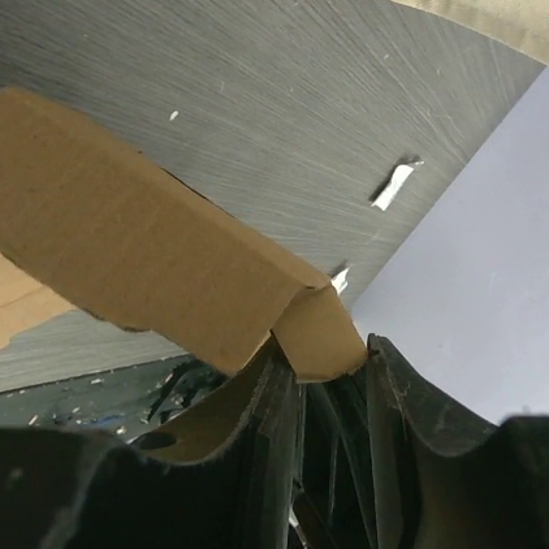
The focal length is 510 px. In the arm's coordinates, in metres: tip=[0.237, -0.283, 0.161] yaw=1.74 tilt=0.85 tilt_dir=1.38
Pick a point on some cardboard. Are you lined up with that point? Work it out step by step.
Cardboard: at (96, 223)
Going straight down, the gripper lands at: (47, 86)
Gap right in the picture ≈ -0.025 m, after correcting for the viewing angle (in raw pixels, the point is right of the landing spot)
Gap up in the picture ≈ 0.043 m, after correcting for the viewing angle (in raw pixels, the point is below the landing spot)
Picture right, in the arm's axes = (cos(yaw), sin(yaw)) = (cos(1.74), sin(1.74)) = (-0.168, 0.986)
Picture up, in the arm's axes = (-sin(yaw), cos(yaw)) = (-0.986, -0.168)
Move = gap right * picture right + gap up * picture up = -0.025 * (-0.168, 0.986) + 0.043 * (-0.986, -0.168) = (-0.038, -0.032) m
New position = tip + move = (0.237, -0.283) + (-0.038, -0.032) = (0.199, -0.315) m
Distance to move = sqrt((-0.038)^2 + (-0.032)^2) = 0.050 m
Lined up (within 0.02 m)? 0.050 >= 0.02, so no
